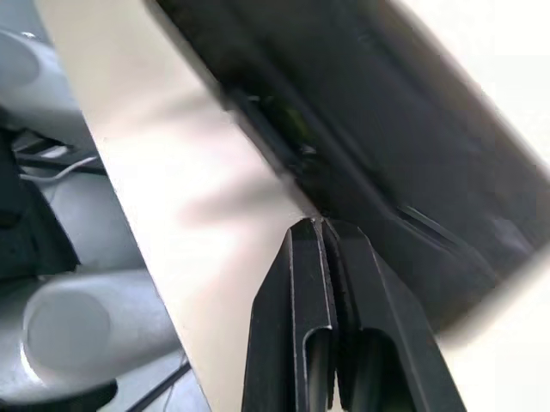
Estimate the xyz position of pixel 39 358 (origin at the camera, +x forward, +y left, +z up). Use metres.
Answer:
(0.240, 0.166, -0.110)

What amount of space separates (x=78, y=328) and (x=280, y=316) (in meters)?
0.265

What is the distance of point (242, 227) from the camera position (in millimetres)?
148

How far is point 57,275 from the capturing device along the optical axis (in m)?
0.276

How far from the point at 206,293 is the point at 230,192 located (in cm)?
4.5

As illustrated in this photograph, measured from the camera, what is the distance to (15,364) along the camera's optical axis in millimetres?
232

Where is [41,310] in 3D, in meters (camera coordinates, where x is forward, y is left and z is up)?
(0.249, 0.171, -0.079)

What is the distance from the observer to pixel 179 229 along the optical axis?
153mm

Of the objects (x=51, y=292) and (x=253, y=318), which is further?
(x=51, y=292)

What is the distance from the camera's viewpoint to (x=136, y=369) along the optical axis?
0.305 meters

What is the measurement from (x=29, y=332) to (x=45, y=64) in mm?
249

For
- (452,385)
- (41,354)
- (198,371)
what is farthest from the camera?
(41,354)

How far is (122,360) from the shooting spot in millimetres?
285

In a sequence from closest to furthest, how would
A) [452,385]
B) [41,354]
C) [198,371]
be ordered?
[452,385] → [198,371] → [41,354]

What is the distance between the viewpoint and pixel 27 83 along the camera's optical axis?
310 millimetres

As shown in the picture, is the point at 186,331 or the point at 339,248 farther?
the point at 186,331

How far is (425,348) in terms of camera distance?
0.057m

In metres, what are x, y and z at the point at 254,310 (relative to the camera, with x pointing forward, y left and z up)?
(0.063, 0.003, -0.020)

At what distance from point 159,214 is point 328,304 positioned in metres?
0.112

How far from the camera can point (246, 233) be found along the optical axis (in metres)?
0.148

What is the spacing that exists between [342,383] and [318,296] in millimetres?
18

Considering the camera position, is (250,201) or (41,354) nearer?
(250,201)
